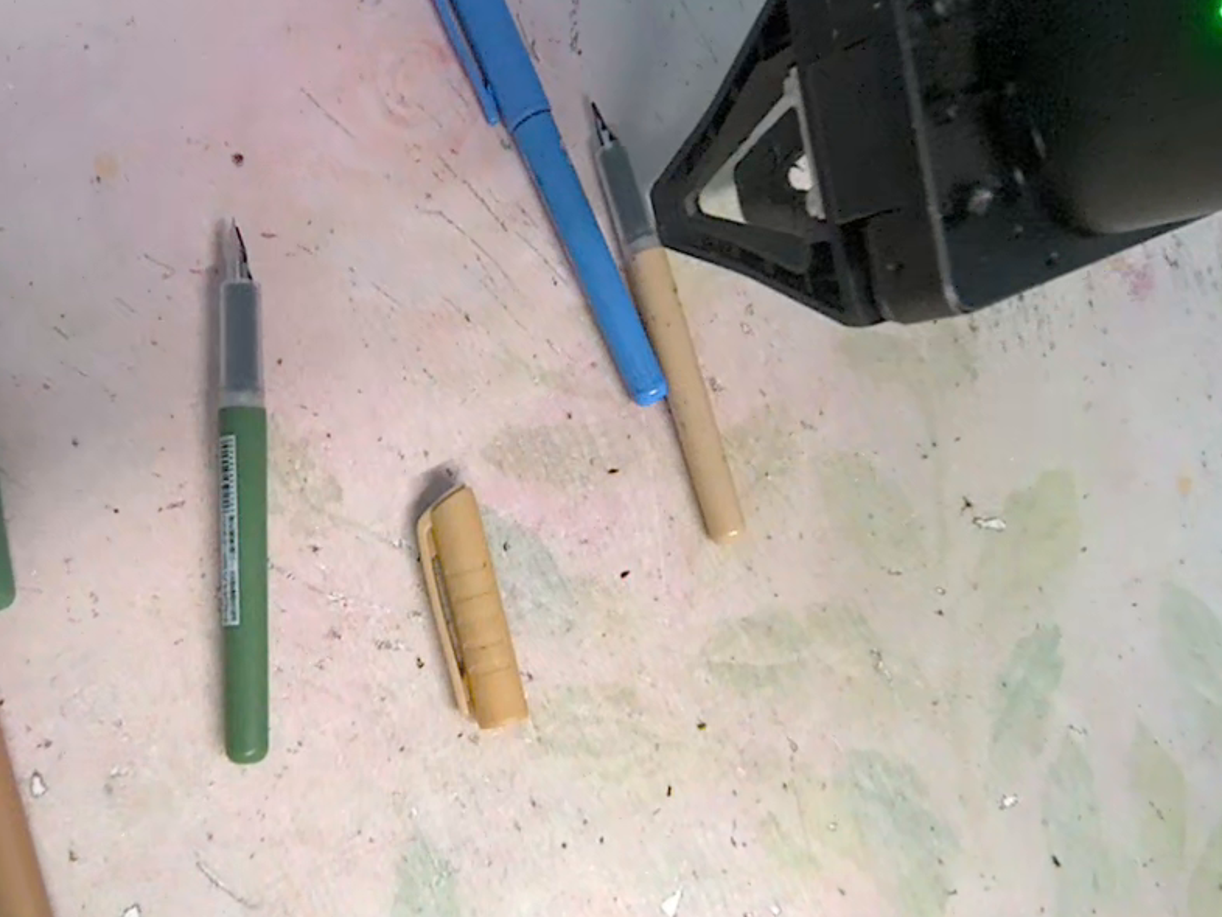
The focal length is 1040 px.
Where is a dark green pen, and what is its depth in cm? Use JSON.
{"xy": [246, 564], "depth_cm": 24.7}
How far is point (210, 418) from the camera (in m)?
0.256
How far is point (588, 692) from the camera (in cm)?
27.4
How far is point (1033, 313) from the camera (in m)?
0.333
